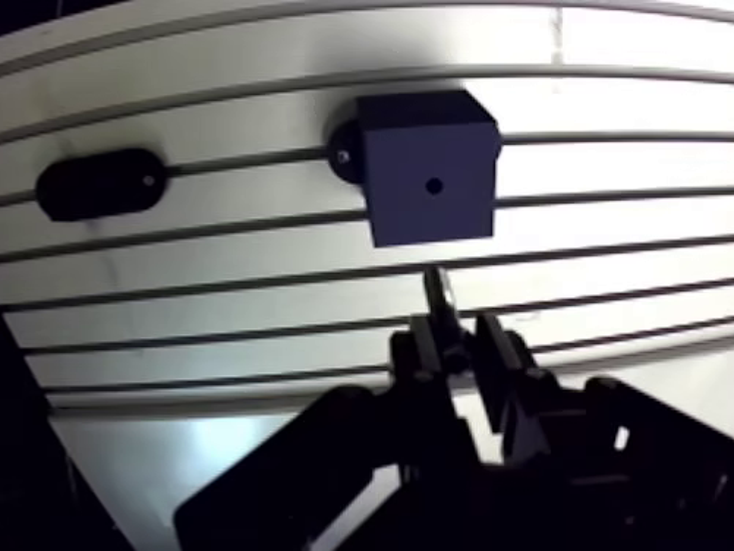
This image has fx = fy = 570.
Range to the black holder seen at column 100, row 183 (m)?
0.356 meters
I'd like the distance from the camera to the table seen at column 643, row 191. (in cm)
41.4 centimeters
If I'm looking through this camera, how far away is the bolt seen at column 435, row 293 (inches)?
7.8 inches
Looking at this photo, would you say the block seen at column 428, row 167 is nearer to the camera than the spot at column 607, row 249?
yes
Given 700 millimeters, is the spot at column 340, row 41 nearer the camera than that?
yes
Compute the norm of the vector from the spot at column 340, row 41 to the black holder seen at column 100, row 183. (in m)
0.189 meters
